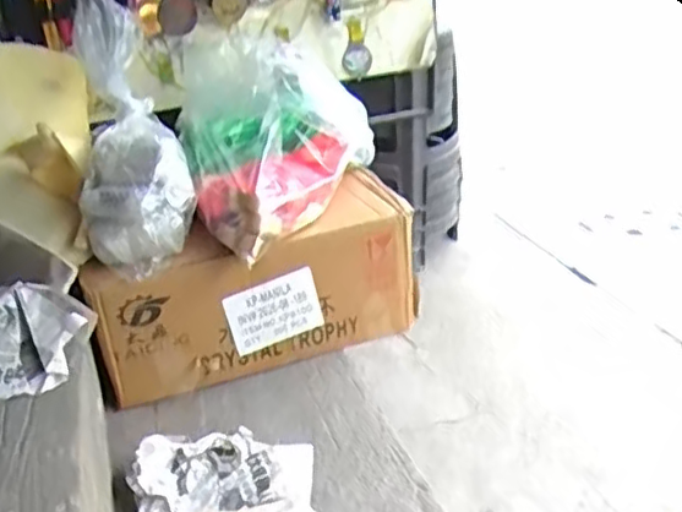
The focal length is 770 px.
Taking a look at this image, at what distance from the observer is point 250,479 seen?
1118 mm

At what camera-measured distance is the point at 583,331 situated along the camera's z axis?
1.938 meters

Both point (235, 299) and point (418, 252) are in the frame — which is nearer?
point (235, 299)

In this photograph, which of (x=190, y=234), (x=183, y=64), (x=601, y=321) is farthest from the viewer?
(x=601, y=321)

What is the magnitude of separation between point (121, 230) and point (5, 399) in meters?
0.303

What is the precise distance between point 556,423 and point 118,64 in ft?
3.514

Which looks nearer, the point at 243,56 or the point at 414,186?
the point at 243,56

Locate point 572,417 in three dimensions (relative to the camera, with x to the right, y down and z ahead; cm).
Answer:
(46.3, 32.3, 156.3)

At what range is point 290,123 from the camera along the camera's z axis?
132.6 centimetres

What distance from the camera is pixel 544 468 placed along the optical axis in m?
1.445

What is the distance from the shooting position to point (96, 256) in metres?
1.216

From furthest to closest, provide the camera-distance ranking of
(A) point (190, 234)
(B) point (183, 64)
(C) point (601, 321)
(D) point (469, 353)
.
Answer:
1. (C) point (601, 321)
2. (D) point (469, 353)
3. (B) point (183, 64)
4. (A) point (190, 234)

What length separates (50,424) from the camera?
993mm

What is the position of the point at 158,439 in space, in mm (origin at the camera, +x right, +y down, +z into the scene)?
(-279, 280, 1164)

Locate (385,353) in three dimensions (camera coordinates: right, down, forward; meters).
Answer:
(0.101, 0.224, 1.773)

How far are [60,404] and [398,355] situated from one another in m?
0.907

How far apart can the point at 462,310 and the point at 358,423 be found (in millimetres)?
835

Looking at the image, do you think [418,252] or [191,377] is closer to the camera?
[191,377]

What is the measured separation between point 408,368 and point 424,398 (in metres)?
0.109

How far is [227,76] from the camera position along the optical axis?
4.299 feet

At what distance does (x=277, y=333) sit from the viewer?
4.313ft

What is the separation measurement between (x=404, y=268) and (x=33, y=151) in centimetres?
64.0

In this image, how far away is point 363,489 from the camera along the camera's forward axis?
1.098 meters
